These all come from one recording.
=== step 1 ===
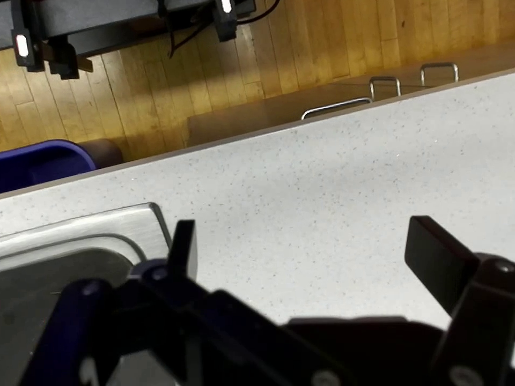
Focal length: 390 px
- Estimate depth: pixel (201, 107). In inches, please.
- About 49.7 in
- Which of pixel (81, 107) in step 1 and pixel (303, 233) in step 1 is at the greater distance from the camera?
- Pixel (81, 107) in step 1
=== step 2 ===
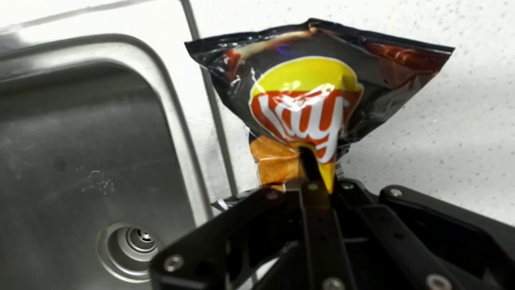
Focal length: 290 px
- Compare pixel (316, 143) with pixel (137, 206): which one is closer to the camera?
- Pixel (316, 143)
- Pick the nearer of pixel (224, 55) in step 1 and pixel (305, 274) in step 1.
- Pixel (305, 274) in step 1
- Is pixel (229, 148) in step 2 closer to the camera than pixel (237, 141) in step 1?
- Yes
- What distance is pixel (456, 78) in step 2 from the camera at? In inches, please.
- About 9.4 in
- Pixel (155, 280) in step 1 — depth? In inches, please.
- About 4.3 in
